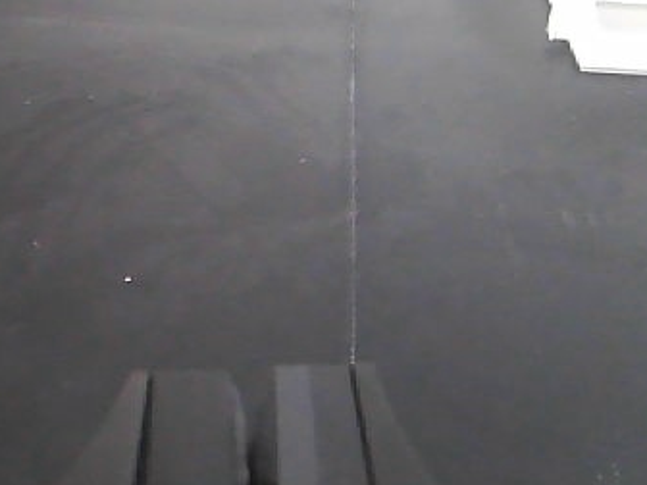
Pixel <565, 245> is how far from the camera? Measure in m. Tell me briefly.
Seen from the camera, pixel <565, 245> lies at a depth of 0.431 m.

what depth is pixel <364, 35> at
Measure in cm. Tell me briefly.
The distance between the lens and pixel <364, 35> is 62.0 cm.

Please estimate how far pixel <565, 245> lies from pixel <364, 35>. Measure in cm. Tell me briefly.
The segment joining pixel <565, 245> and pixel <364, 35> has a length of 24.7 cm.

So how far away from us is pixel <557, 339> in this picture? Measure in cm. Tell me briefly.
From where the picture was taken, pixel <557, 339> is about 37.6 cm away.

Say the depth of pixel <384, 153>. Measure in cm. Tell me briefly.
The z-distance from the camera to pixel <384, 153> is 49.2 cm.

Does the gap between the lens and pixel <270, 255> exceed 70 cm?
no

